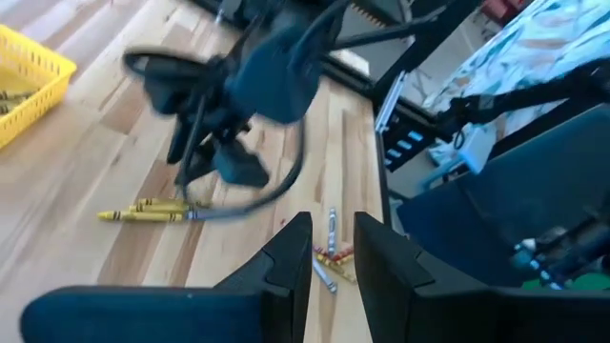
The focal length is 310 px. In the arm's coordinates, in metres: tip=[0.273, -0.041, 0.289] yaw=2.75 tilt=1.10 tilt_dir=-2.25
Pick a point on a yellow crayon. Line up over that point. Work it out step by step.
Yellow crayon: pixel (115, 215)
Where the gripper would land: below the picture
Gap right in the picture ~ -0.103 m
Gap up in the picture ~ 0.132 m
Picture right, in the arm's axes = (cos(yaw), sin(yaw)) = (cos(2.75), sin(2.75)) = (-0.924, 0.382)
Picture up, in the arm's axes = (-sin(yaw), cos(yaw)) = (-0.382, -0.924)
Move = gap right * picture right + gap up * picture up = -0.103 * (-0.924, 0.382) + 0.132 * (-0.382, -0.924) = (0.045, -0.161) m
Target = tip + move = (0.273, -0.041) + (0.045, -0.161) = (0.318, -0.202) m
Distance to move = sqrt(0.045**2 + (-0.161)**2) = 0.167 m
Lined up already (within 0.02 m)? 0.167 >= 0.02, so no
